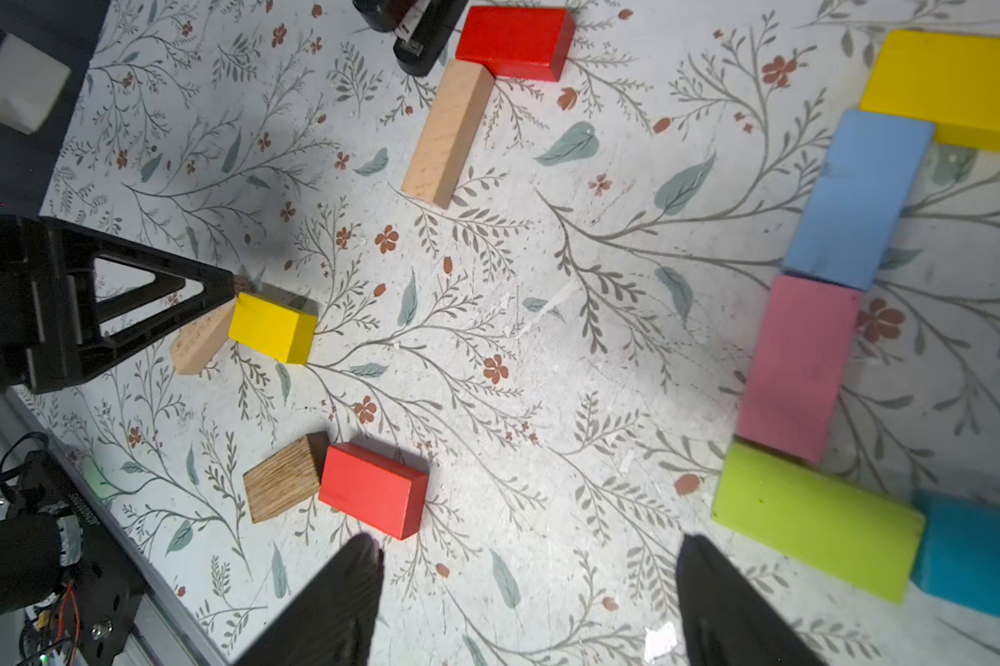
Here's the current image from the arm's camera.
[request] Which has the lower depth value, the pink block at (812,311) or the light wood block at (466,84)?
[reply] Looks like the pink block.
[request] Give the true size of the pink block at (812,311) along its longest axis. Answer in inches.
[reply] 2.4 in.
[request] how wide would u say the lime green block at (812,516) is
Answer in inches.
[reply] roughly 1.2 in
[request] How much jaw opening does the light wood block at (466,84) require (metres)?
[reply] The light wood block at (466,84): about 0.028 m.
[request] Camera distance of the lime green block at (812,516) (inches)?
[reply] Approximately 6.1 in.
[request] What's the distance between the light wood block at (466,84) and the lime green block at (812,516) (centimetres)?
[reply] About 24.3 cm.
